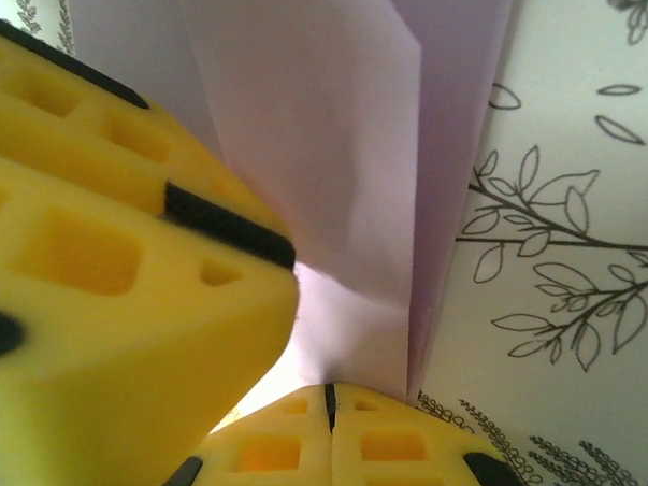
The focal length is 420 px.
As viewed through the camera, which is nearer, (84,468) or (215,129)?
(84,468)

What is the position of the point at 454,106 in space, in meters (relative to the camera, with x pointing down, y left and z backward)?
(-0.019, -0.018, -0.058)

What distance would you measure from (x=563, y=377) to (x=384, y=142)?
4.5cm

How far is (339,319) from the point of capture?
8.3 centimetres

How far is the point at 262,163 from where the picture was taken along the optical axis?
81 millimetres

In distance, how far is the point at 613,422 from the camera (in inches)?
2.37

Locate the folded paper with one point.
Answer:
[334,149]

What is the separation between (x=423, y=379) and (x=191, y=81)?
0.075 meters

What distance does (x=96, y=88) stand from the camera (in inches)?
2.56

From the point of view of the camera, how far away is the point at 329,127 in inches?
2.72

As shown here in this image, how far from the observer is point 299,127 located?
0.073 metres

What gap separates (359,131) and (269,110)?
19mm

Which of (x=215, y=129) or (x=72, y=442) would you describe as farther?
(x=215, y=129)

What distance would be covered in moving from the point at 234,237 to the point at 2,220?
2.9 cm

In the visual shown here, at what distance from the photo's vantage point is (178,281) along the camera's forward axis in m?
0.043

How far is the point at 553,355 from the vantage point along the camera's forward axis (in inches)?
2.44

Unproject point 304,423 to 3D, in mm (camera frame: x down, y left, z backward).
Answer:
(31, 3, -72)

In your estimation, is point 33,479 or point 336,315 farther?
point 336,315
